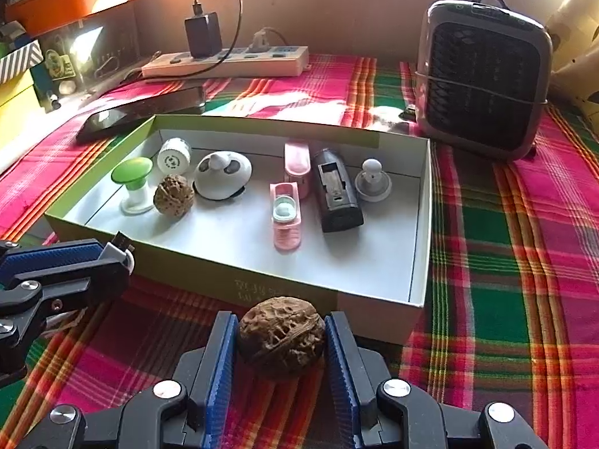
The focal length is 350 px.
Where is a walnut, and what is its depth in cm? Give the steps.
Position in the image: (280, 333)
Edge pixels: (248, 363), (315, 308)
Span in pixels = √((315 − 248)² + (363 − 308)²) = 87 px
Actual span ≈ 2.8 cm
Depth = focal length × actual span ÷ span in pixels = 350 × 2.8 ÷ 87 = 11.3 cm
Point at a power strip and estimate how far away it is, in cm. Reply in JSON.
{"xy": [280, 60], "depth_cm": 42.9}
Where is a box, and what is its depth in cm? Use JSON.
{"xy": [370, 272], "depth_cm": 19.7}
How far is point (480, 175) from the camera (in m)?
0.258
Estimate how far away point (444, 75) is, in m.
0.249
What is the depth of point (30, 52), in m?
0.378
